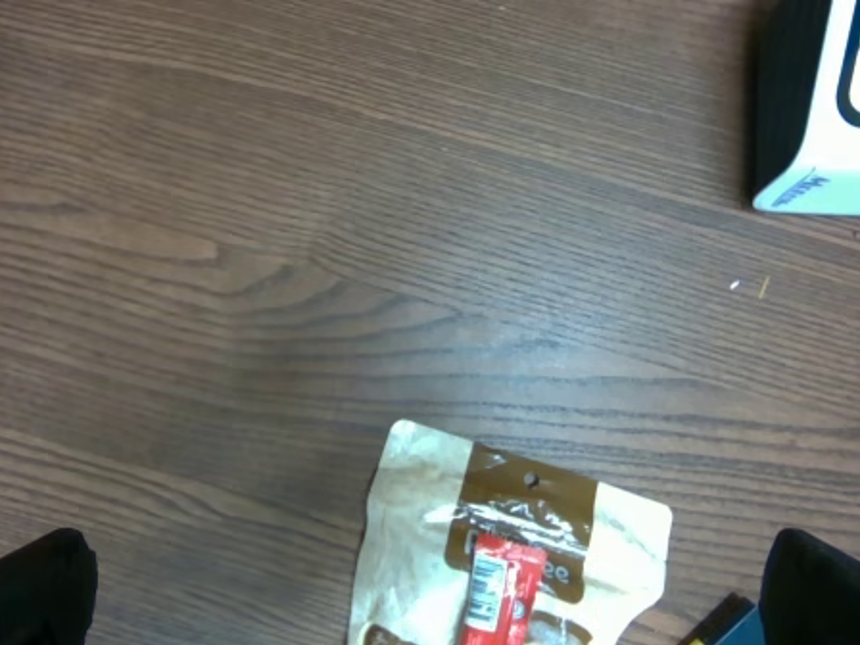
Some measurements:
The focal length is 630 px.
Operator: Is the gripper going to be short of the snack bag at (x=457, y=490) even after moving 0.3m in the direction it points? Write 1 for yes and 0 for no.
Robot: 0
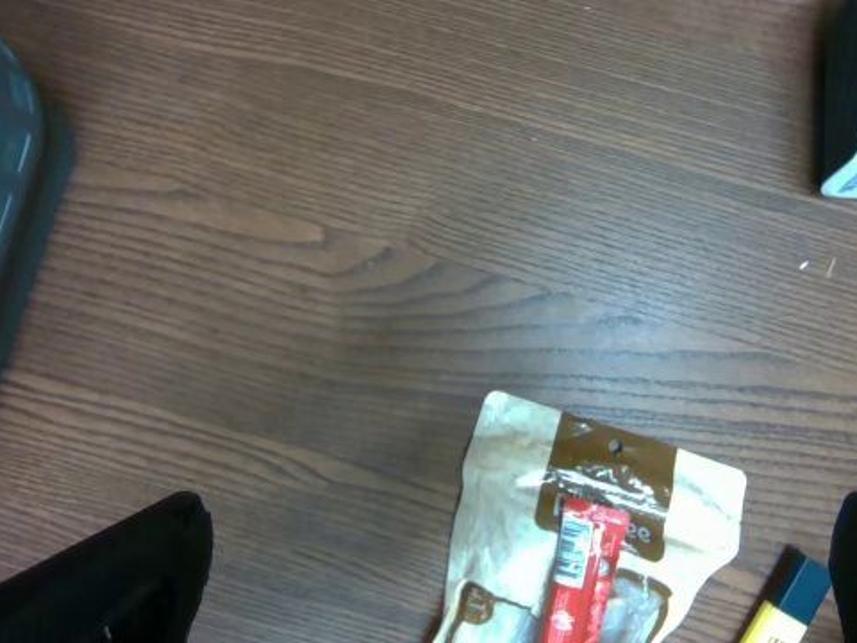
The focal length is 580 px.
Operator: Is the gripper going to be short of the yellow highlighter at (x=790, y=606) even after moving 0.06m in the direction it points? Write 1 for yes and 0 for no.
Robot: 1
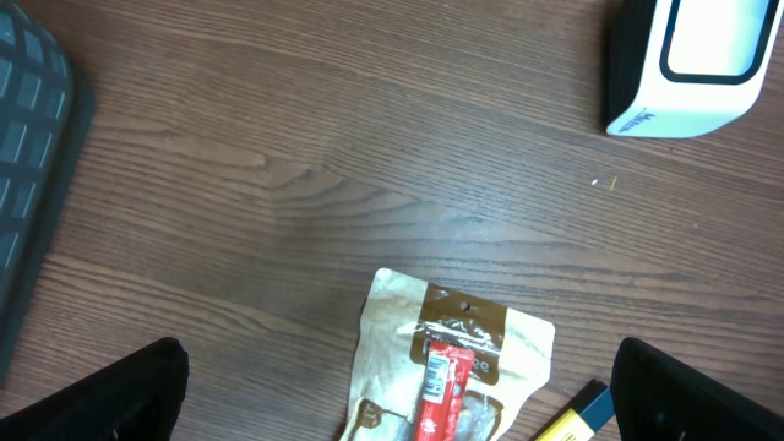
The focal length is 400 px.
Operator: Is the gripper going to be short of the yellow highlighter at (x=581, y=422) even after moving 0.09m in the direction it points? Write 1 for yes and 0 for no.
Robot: 1
